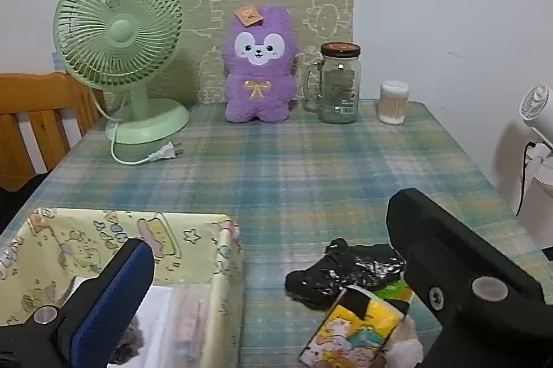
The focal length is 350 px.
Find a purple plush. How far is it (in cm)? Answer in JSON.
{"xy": [259, 53], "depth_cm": 60.3}
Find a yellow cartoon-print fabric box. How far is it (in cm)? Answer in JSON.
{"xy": [62, 244], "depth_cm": 27.2}
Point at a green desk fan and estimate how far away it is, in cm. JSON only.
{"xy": [118, 15], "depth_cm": 43.7}
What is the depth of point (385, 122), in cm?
64.6
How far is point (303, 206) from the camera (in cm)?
43.0
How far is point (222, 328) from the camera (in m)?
0.186
